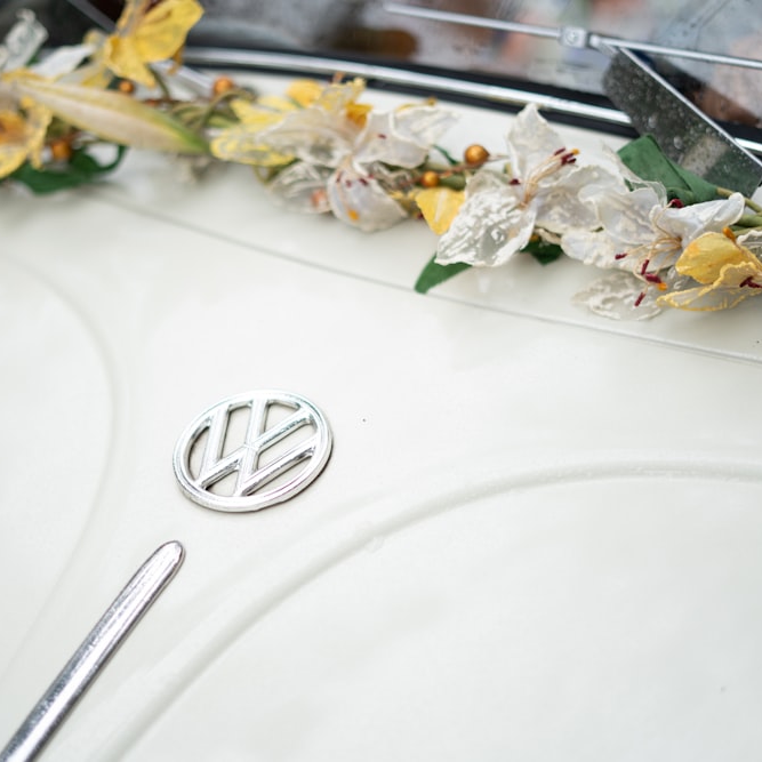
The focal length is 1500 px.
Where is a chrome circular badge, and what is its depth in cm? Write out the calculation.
Position in the image: (251, 451)
Edges: (177, 475), (327, 426)
Size in pixels = √((327 − 177)² + (475 − 426)²) = 158 px
True size ≈ 8.1 cm
Distance from the camera = focal length × true size / size in pixels = 1500 × 8.1 / 158 = 76.9 cm
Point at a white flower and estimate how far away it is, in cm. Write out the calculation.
Position in the image: (336, 151)
Edges: (215, 139), (425, 160)
Size in pixels = √((425 − 215)² + (160 − 139)²) = 211 px
True size ≈ 11.7 cm
Distance from the camera = focal length × true size / size in pixels = 1500 × 11.7 / 211 = 83.2 cm
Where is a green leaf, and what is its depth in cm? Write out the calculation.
Position in the image: (64, 173)
Edges: (6, 178), (119, 162)
Size in pixels = √((119 − 6)² + (178 − 162)²) = 114 px
True size ≈ 7.1 cm
Distance from the camera = focal length × true size / size in pixels = 1500 × 7.1 / 114 = 93.4 cm
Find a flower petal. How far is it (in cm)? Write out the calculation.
Position in the image: (112, 117)
Edges: (16, 82), (206, 149)
Size in pixels = √((206 − 16)² + (149 − 82)²) = 201 px
True size ≈ 11.9 cm
Distance from the camera = focal length × true size / size in pixels = 1500 × 11.9 / 201 = 88.8 cm
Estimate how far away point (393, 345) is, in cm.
79.6
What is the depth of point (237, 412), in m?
0.788
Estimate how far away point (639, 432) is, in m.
0.731
